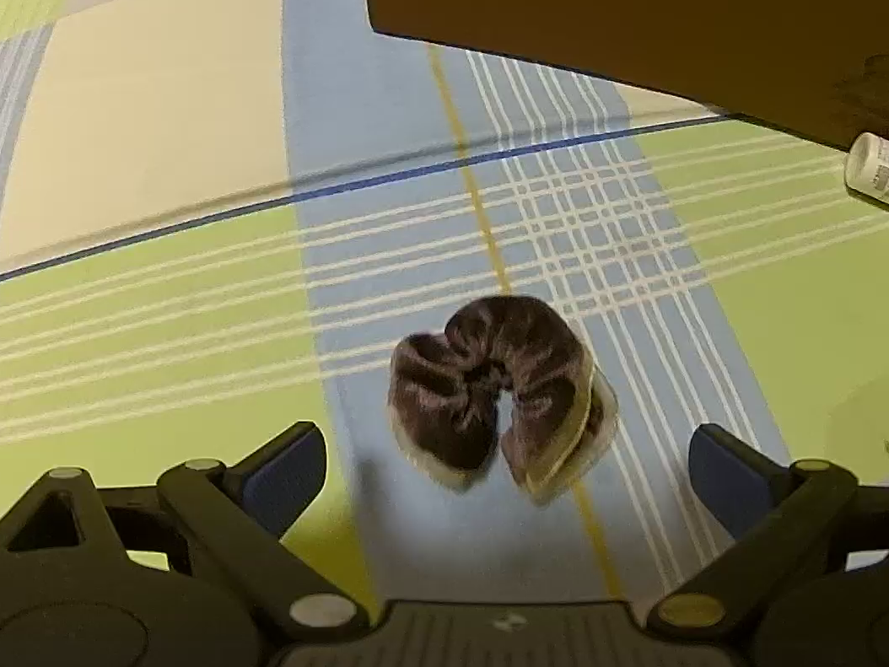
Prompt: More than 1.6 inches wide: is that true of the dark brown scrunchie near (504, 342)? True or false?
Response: true

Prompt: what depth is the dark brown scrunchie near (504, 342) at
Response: approximately 7.1 inches

